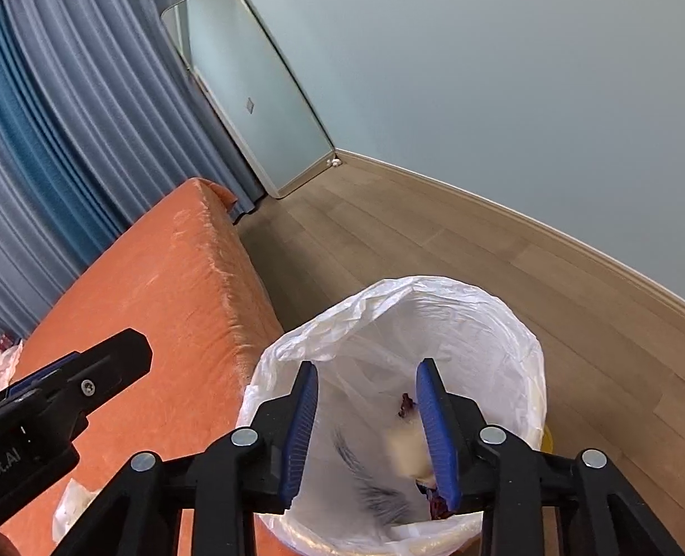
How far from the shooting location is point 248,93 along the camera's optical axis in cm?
179.9

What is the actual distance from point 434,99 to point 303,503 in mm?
1120

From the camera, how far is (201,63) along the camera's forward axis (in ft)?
5.287

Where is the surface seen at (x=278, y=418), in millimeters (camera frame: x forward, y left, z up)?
(94, 19, -41)

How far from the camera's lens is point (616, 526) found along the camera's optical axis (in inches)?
1.74

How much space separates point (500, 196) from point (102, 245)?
2111 mm

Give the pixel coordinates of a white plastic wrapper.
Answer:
(72,506)

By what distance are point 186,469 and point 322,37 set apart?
64.10 inches

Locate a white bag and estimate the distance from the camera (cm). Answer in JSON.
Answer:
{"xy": [487, 319], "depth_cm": 27.5}

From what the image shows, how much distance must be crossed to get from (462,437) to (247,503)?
5.8 cm

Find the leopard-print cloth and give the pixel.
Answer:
(365, 492)

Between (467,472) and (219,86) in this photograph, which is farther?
(219,86)

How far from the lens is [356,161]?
6.118 ft

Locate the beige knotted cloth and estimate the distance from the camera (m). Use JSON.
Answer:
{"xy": [409, 455], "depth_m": 0.389}

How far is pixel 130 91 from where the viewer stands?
1470 millimetres

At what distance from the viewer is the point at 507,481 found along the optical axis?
0.200 feet

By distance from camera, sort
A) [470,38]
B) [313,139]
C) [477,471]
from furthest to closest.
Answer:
[313,139]
[470,38]
[477,471]

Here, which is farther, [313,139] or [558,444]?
[313,139]

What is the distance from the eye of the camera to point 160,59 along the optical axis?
1.446 meters

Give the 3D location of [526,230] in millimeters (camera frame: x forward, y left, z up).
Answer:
(972, -575, 152)

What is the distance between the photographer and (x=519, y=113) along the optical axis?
2.387ft
